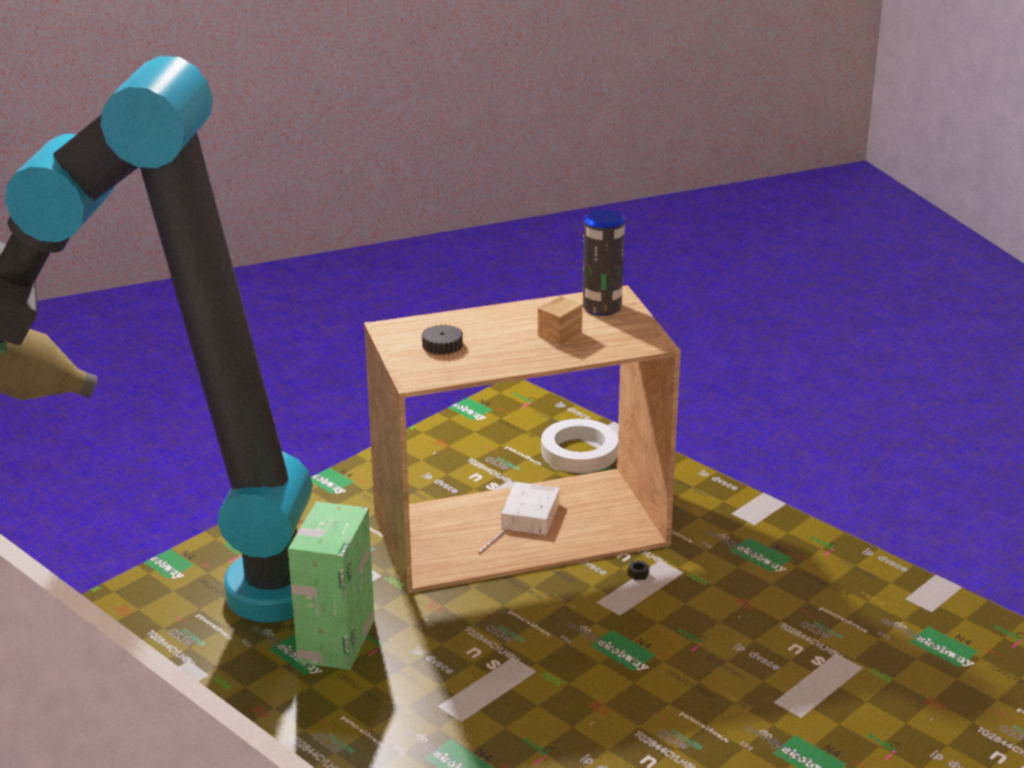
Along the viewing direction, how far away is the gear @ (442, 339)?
That's 7.1 feet.
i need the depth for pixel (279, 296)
I'd say 15.3 feet.
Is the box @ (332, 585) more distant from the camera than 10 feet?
No
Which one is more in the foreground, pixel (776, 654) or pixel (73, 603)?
pixel (73, 603)
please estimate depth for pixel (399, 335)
That's 7.2 feet.
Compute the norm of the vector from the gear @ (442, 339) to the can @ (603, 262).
The distance is about 0.8 feet.
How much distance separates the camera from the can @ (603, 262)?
That's 7.2 feet.
